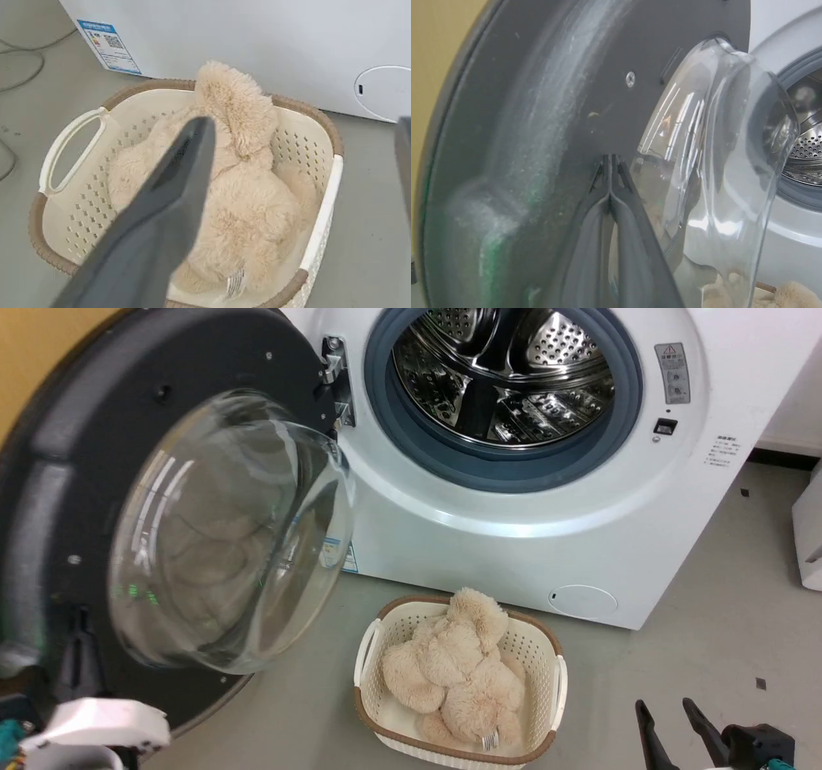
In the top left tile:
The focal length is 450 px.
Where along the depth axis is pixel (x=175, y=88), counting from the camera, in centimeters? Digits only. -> 55.7
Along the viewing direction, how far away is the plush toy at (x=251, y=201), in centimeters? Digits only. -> 47.7
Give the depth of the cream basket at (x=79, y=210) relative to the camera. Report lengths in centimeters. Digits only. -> 54.2
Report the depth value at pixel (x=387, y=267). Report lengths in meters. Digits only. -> 0.507
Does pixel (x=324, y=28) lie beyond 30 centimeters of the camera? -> Yep.
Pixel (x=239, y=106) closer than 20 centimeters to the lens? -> Nope.
